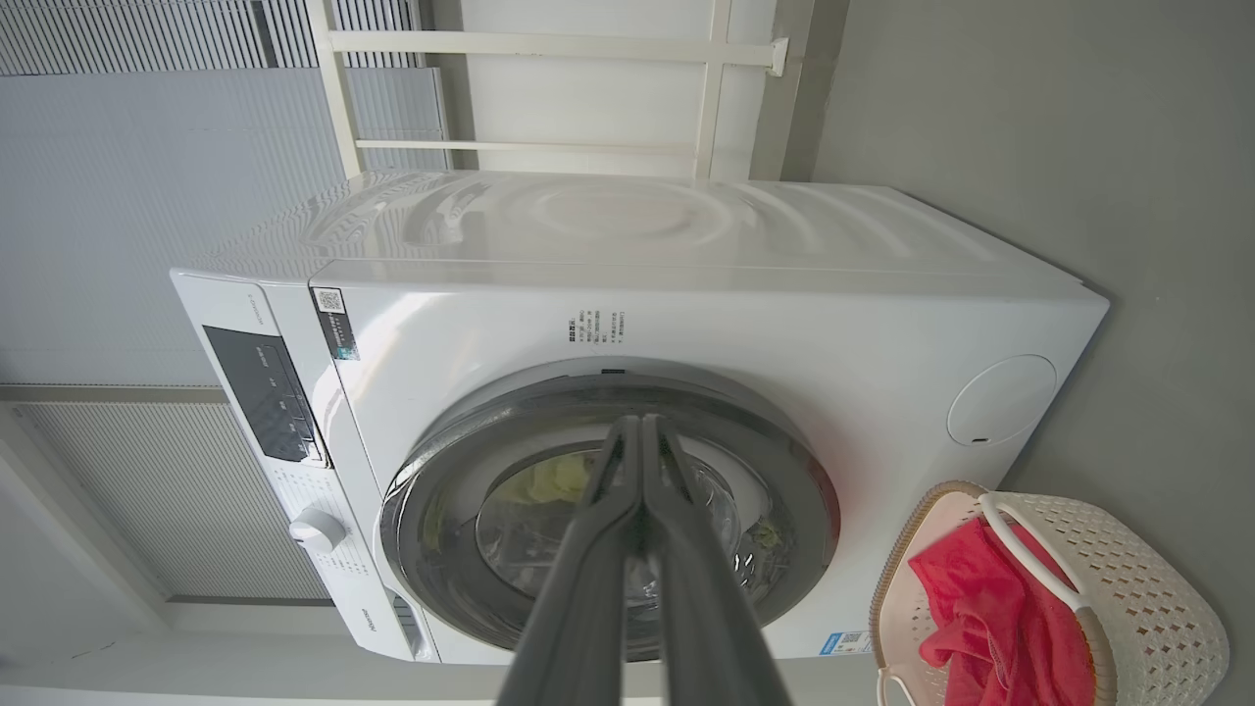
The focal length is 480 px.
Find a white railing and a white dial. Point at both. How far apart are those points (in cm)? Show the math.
White railing: pixel (712, 52), depth ≈ 89.9 cm
White dial: pixel (316, 528), depth ≈ 48.6 cm
Gap in the image plane ≈ 89.3 cm
Depth gap = 89.9 - 48.6 = 41.3 cm
Distance = √(gap in the image plane² + depth gap²) = √(89.3² + 41.3²) = 98.4 cm
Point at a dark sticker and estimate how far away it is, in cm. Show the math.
Position in the image: (328, 300)
Edge pixels: (324, 287), (346, 359)
Size in the image = √((346 - 324)² + (359 - 287)²) = 75 px
Actual size ≈ 6.0 cm
Distance = focal length · actual size / size in the image = 480 · 6.0 / 75 = 38.4 cm
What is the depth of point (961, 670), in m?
0.40
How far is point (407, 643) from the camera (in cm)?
62.2
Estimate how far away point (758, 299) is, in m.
0.36
